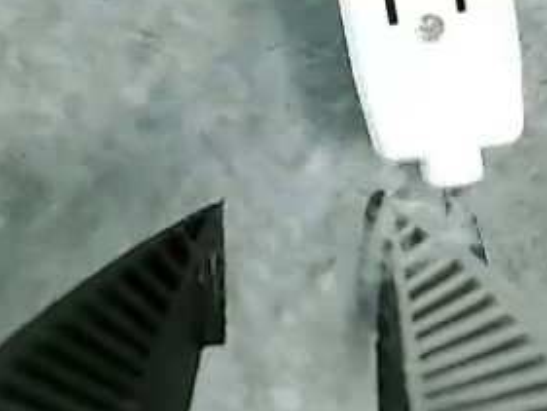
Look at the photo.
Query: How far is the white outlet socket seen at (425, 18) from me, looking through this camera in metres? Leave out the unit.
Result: 0.150
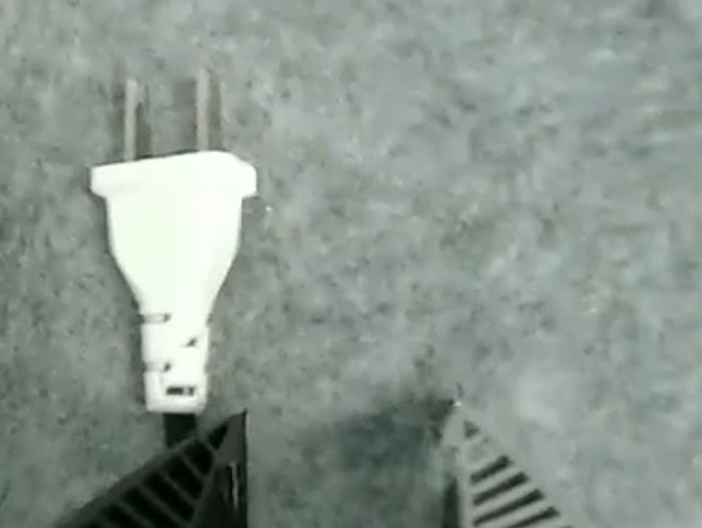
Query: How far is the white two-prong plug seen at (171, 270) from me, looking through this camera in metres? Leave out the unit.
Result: 0.118
